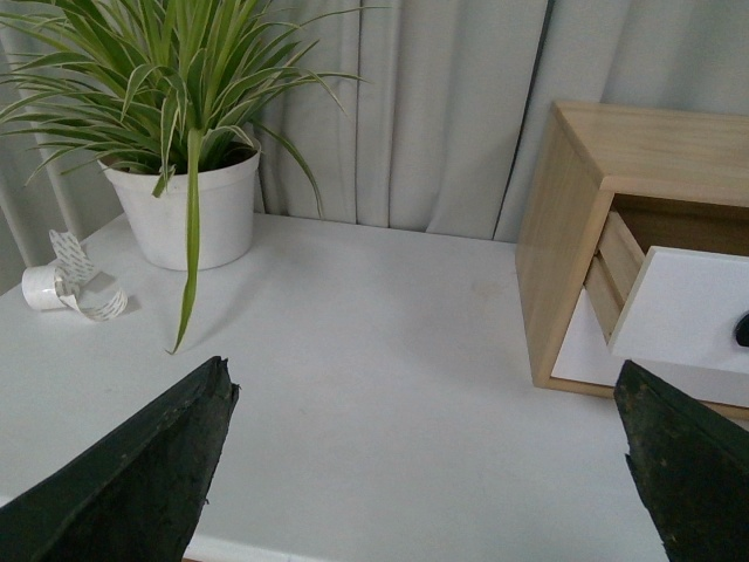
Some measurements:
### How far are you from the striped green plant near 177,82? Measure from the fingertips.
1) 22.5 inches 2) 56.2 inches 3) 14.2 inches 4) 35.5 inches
3

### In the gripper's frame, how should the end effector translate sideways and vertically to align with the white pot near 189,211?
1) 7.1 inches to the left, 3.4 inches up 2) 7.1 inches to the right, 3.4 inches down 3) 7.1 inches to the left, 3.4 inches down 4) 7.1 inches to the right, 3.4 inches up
3

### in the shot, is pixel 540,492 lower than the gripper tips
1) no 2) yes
2

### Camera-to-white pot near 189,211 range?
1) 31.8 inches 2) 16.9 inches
2

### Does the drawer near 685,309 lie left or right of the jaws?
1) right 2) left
1

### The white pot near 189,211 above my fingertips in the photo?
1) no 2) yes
2

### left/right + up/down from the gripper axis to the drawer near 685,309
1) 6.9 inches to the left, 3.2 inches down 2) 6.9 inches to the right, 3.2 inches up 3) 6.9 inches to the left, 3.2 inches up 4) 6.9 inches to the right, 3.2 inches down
4

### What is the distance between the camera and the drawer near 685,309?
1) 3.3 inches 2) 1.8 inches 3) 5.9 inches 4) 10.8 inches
4

